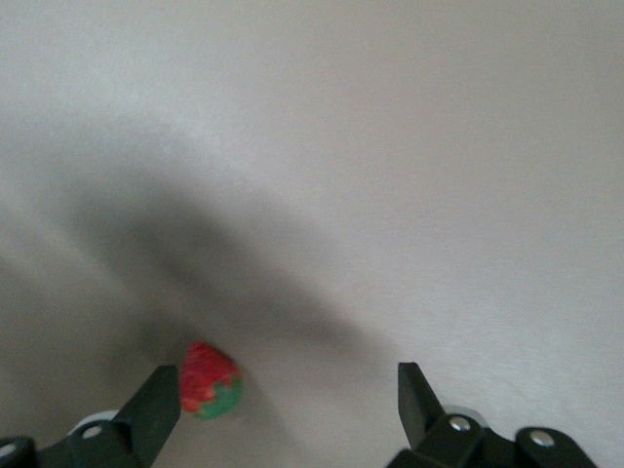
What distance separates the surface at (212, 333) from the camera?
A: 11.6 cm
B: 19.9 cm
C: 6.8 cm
B: 19.9 cm
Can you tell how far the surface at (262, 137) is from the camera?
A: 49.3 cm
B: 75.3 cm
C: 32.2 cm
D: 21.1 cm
D: 21.1 cm
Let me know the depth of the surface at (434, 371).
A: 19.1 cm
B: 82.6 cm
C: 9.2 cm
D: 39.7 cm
A: 19.1 cm
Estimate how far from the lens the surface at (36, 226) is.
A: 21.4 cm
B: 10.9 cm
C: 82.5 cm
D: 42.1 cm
A: 21.4 cm
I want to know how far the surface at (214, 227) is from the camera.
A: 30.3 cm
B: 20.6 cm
B: 20.6 cm
